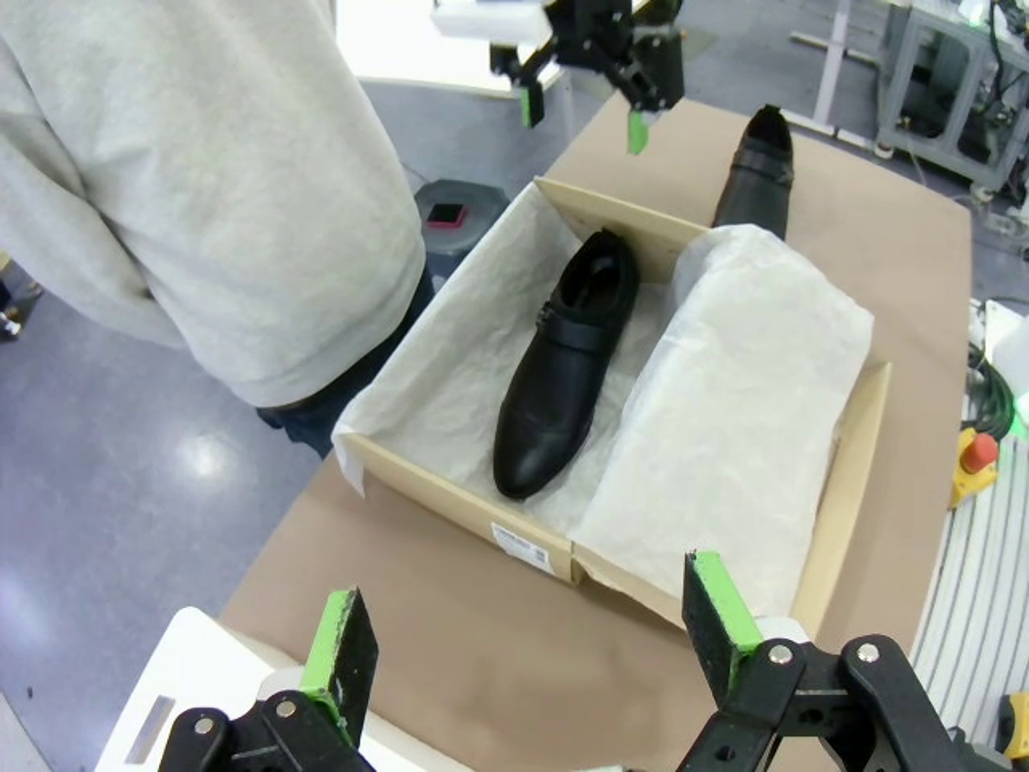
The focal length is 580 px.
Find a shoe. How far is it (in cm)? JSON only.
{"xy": [549, 406], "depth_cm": 51.8}
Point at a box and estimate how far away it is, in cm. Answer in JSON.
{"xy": [655, 237], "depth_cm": 56.4}
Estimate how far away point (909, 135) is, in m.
1.77
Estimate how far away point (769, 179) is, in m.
0.61
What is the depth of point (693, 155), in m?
0.76
